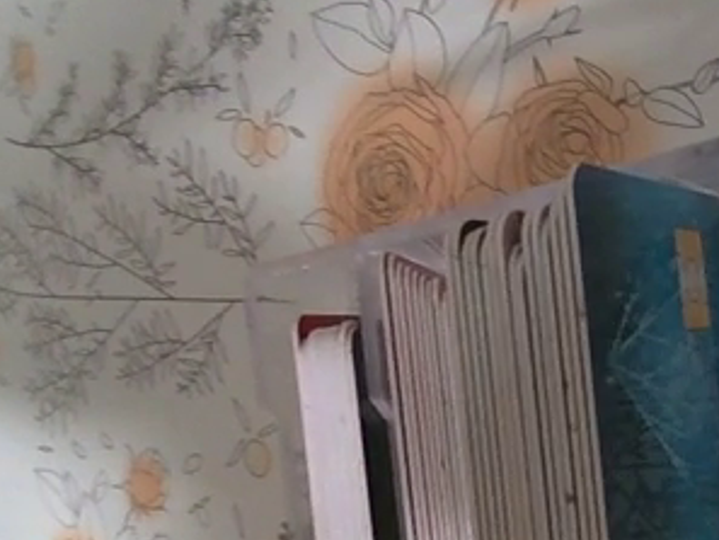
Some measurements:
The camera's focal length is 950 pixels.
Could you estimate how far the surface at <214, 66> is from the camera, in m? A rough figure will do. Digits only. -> 0.24
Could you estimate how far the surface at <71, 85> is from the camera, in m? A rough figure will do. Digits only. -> 0.29
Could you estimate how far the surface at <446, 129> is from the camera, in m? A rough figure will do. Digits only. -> 0.19
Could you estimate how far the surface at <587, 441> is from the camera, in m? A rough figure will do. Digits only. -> 0.09
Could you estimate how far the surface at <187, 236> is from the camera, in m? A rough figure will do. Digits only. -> 0.25
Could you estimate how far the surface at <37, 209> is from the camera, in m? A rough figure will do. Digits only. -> 0.30
